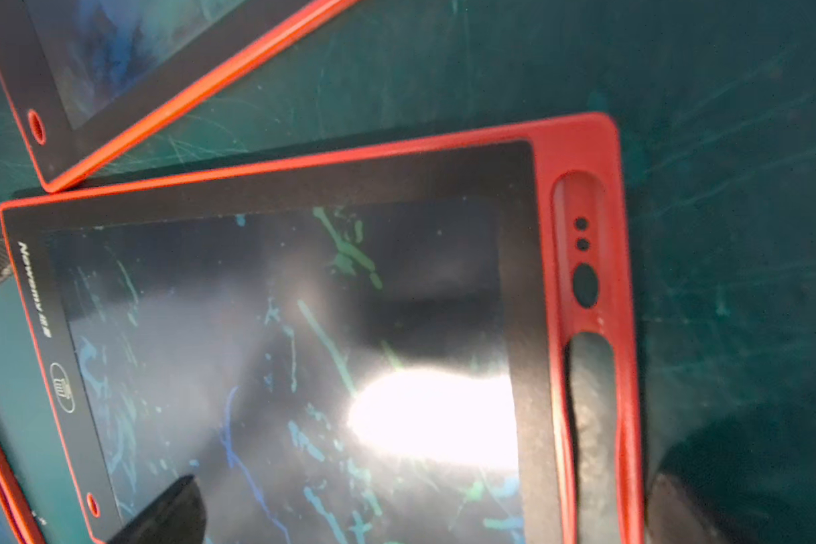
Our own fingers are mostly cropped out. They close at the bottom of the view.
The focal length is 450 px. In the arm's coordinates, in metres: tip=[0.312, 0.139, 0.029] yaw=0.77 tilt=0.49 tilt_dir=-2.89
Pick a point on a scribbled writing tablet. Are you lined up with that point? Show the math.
Scribbled writing tablet: pixel (293, 394)
Going straight down, the gripper lands at: (450, 452)
Error right in the picture ≈ -0.050 m
Error up in the picture ≈ 0.002 m
Picture right, in the arm's axes = (cos(yaw), sin(yaw)) = (cos(0.77), sin(0.77)) = (0.718, 0.696)
Picture up, in the arm's axes = (-sin(yaw), cos(yaw)) = (-0.696, 0.718)
Move = error right × picture right + error up × picture up = -0.050 × (0.718, 0.696) + 0.002 × (-0.696, 0.718) = (-0.037, -0.033) m
Goal = tip + move = (0.312, 0.139) + (-0.037, -0.033) = (0.275, 0.106) m
Distance to move = √((-0.037)² + (-0.033)²) = 0.050 m
Lined up (within 0.02 m)? 0.050 ≥ 0.02, so no
